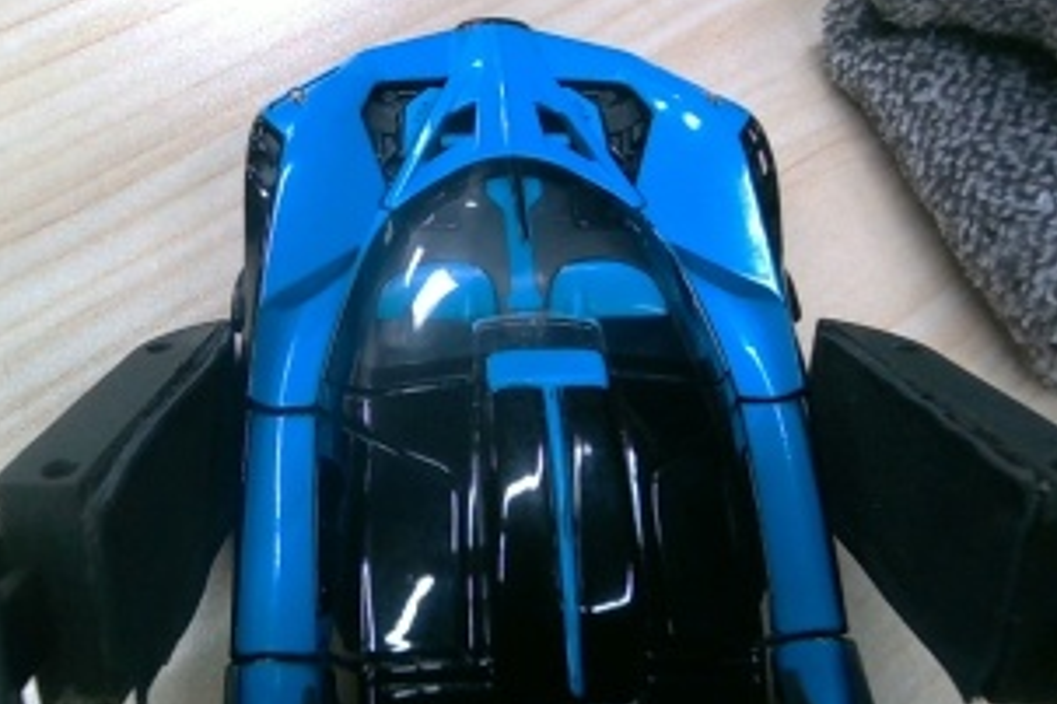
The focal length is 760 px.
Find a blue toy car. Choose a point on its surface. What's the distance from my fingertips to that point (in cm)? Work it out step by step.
Where the fingertips would meet: pixel (513, 369), depth ≈ 11.4 cm
Blue toy car: pixel (537, 555), depth ≈ 7.2 cm
Ahead = object depth − fingertip depth = 7.2 − 11.4 = -4.2 cm
Right of the fingertips ≈ -0.1 cm
Down from the fingertips ≈ 1.5 cm
Distance = √(ahead² + right² + down²) = √((-4.2)² + (-0.1)² + 1.5²) = 4.5 cm
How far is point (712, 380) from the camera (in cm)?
8.0
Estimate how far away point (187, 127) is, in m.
0.124
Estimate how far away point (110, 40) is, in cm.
13.0
